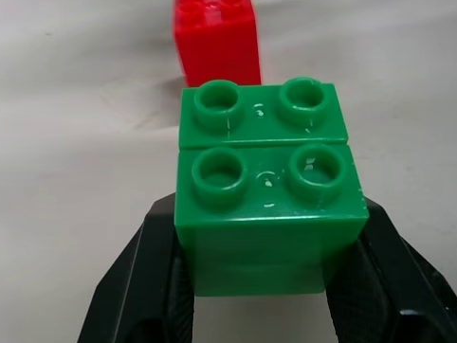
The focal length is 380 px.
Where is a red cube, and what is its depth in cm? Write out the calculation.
Location: (215, 22)
Endpoints: (175, 36), (255, 29)
Size in pixels = √((255 − 175)² + (36 − 29)²) = 80 px
Real size ≈ 2.8 cm
Distance from the camera = focal length × real size ÷ size in pixels = 380 × 2.8 ÷ 80 = 13.3 cm
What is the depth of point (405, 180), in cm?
11.8
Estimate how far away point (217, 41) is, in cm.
13.3
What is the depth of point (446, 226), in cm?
10.6
